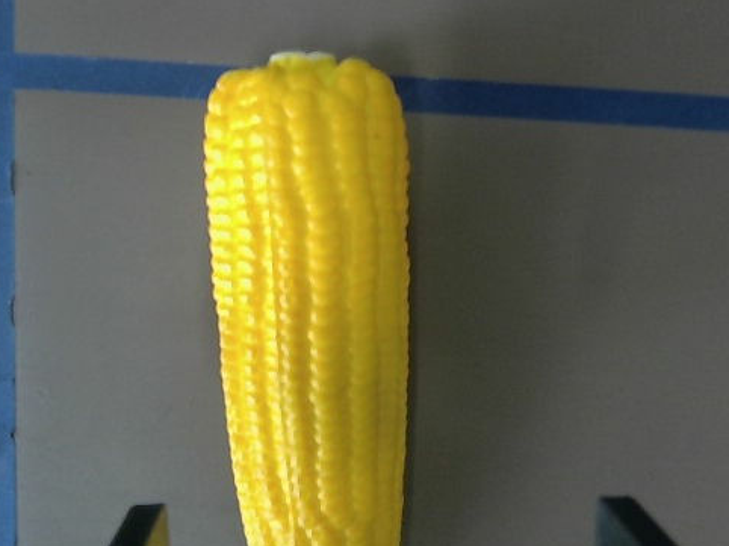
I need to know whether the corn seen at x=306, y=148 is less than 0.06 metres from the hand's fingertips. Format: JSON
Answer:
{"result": false}
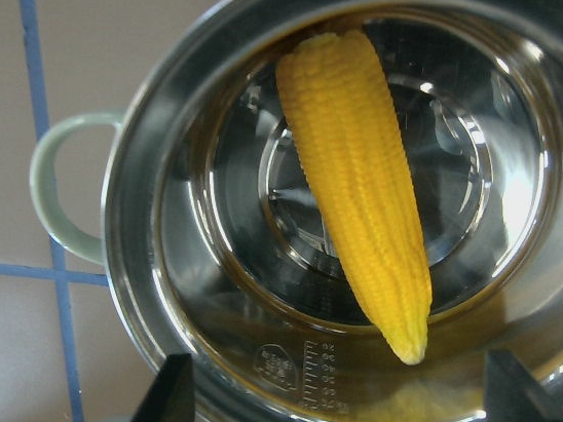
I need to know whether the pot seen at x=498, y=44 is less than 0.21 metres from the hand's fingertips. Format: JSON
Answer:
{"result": true}
